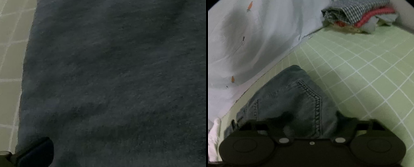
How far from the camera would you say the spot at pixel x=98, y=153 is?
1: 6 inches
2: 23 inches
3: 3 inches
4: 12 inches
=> 1
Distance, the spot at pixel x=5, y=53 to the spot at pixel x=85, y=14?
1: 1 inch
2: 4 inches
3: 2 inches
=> 2
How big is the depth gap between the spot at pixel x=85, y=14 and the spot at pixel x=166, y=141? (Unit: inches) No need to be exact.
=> 2 inches
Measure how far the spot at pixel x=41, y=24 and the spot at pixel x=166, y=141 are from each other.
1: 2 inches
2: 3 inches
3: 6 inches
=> 3
